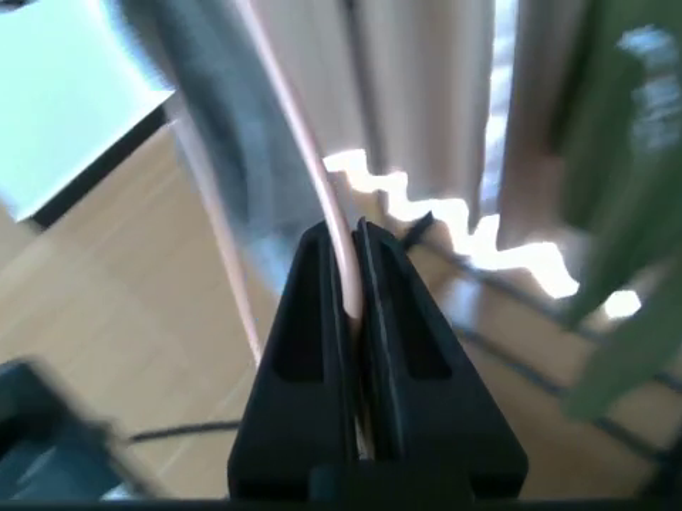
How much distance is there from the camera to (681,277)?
42.4cm

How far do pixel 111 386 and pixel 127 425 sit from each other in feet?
0.44

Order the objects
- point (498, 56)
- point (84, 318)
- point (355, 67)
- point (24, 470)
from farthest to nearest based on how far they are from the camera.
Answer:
1. point (84, 318)
2. point (355, 67)
3. point (498, 56)
4. point (24, 470)

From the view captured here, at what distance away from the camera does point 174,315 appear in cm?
136.9

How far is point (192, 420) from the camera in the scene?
3.942ft

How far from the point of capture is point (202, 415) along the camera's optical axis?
1.20 meters

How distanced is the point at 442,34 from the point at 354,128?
1.446 feet

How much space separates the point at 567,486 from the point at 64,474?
0.92 m

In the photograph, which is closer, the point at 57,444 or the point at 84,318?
the point at 57,444

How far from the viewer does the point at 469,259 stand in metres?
1.20

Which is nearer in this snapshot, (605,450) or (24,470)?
(24,470)

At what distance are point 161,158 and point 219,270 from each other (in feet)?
1.94

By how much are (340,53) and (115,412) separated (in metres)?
1.11

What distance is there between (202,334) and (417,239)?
664mm

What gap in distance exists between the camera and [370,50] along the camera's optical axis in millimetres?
948

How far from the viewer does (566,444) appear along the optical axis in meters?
0.97

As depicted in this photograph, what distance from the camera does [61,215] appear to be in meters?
1.69

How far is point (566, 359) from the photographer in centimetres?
104.7

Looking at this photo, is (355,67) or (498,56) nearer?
(498,56)

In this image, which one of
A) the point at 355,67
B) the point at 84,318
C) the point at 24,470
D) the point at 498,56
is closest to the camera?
the point at 24,470

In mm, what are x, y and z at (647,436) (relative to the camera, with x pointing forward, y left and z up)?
(945, -602, -358)

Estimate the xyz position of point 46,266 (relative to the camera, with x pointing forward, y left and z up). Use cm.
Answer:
(158.7, 105.8, -3.8)

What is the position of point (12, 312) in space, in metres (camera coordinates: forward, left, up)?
(1.521, 1.139, -0.199)
